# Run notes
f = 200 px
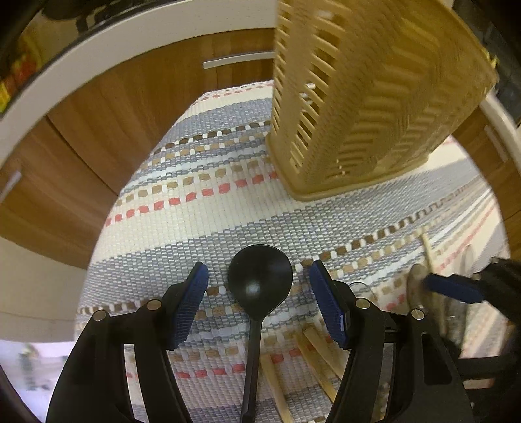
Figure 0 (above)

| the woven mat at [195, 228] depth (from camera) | 0.132 meters |
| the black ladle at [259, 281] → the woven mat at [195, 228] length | 0.058 meters |
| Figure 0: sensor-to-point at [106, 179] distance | 0.280 meters |
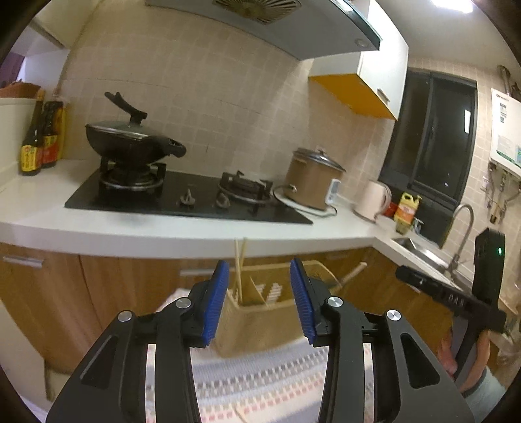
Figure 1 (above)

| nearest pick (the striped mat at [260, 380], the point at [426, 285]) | the point at [426, 285] |
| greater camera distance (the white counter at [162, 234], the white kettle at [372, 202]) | the white kettle |
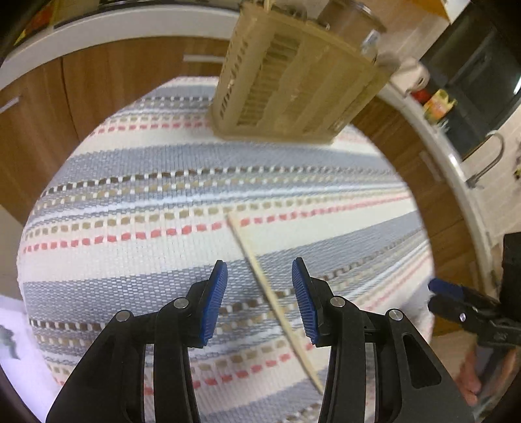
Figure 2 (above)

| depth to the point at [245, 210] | 0.178 meters |
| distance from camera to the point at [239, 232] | 0.167 meters |
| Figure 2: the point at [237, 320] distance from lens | 0.136 meters |
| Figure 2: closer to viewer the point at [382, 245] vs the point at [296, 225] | the point at [296, 225] |
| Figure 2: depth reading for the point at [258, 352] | 0.130 meters |
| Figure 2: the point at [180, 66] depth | 0.257 meters |
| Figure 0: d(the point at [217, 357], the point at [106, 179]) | 0.345 meters |
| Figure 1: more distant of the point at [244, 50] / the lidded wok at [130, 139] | the point at [244, 50] |
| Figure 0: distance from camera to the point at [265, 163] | 0.151 meters |
